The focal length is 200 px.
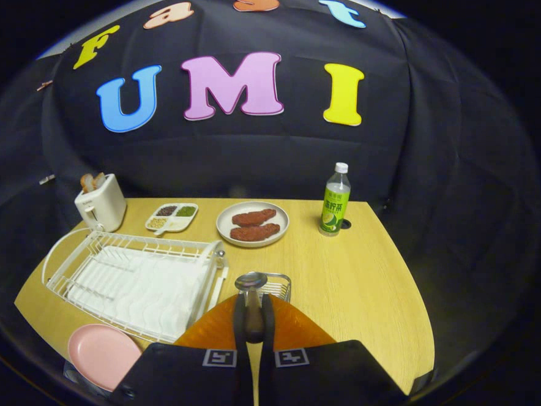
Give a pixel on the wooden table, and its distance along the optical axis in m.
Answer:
(361, 282), 0.364 m

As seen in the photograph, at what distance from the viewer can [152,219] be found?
0.567 metres

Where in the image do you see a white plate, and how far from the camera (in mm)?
(225, 226), 547 mm

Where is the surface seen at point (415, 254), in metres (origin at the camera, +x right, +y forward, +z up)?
(0.640, 0.679, -0.237)

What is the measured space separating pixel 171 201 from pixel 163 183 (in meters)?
0.119

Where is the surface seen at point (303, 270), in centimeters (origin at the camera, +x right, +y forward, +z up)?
(7.3, 40.7, -16.5)

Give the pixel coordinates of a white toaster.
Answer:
[101,204]

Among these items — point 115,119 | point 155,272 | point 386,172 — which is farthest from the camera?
point 386,172

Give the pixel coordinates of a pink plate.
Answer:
[101,353]

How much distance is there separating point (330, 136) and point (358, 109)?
17.4 cm

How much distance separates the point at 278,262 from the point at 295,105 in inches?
22.45

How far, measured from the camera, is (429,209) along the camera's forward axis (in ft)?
2.011

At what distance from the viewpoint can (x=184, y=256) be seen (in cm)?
42.3

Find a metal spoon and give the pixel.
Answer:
[251, 281]

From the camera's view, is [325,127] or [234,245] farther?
[325,127]

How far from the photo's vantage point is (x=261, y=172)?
2.418ft

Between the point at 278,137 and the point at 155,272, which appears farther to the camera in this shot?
the point at 278,137

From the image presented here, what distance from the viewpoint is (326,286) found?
0.361 meters

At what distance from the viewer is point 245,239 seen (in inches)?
19.10

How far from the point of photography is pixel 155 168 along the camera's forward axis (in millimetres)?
703

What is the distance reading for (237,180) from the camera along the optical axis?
74.9 cm

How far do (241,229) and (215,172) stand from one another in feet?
1.061

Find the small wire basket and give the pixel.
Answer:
[279,285]
